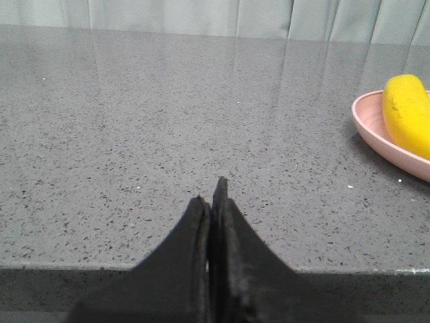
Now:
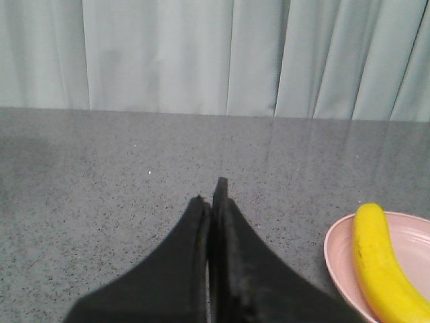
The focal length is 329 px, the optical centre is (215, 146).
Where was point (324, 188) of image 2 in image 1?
[346, 85]
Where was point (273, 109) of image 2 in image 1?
[286, 30]
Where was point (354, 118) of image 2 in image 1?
[373, 42]
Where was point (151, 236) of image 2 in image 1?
[158, 110]
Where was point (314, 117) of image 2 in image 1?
[331, 39]
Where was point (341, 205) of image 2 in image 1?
hidden
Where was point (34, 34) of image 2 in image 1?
out of view
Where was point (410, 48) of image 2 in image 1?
out of view
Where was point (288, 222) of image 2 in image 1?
[308, 105]
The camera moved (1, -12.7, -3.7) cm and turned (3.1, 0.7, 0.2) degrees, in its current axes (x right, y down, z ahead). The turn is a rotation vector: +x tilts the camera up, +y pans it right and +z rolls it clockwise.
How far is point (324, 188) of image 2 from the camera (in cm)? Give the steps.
Same point in image 1: (346, 85)
Lens distortion: small
With the camera's turn undone = (346, 85) rotated by (-3.1, -0.7, -0.2) degrees = (340, 103)
Shift in y = 103 - 188 = -85 px
Pixels from centre = 103 - 146 = -43 px
Depth = (focal length * move down - pixels from centre * move ahead) / shift = (329 * (-12.7) - (-43) * (-3.7)) / (-85) = (-4178.3 - 159.1) / (-85) = -4337.4 / (-85) = 51.0 cm
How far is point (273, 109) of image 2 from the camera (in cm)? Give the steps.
Same point in image 1: (286, 30)
Lens distortion: small
With the camera's turn undone = (286, 30) rotated by (-3.1, -0.7, -0.2) degrees = (280, 50)
Shift in y = 50 - 109 = -59 px
Pixels from centre = 50 - 146 = -96 px
Depth = (focal length * move down - pixels from centre * move ahead) / shift = (329 * (-12.7) - (-96) * (-3.7)) / (-59) = (-4178.3 - 355.2) / (-59) = -4533.5 / (-59) = 76.8 cm
